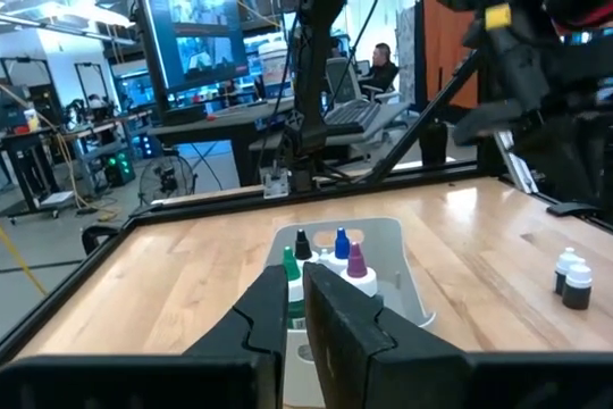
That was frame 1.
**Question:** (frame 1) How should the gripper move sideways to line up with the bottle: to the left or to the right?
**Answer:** right

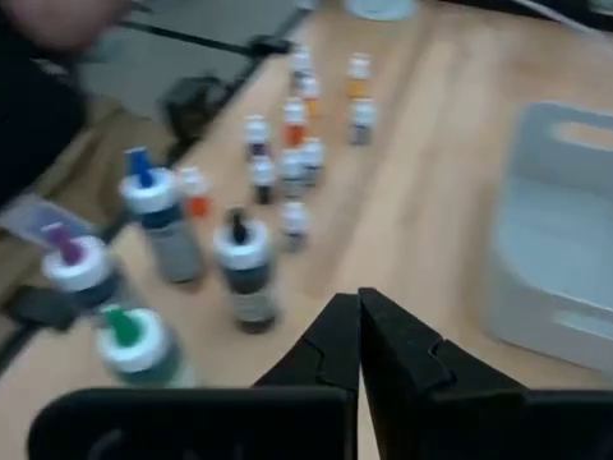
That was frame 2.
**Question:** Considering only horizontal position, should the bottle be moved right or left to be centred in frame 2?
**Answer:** right

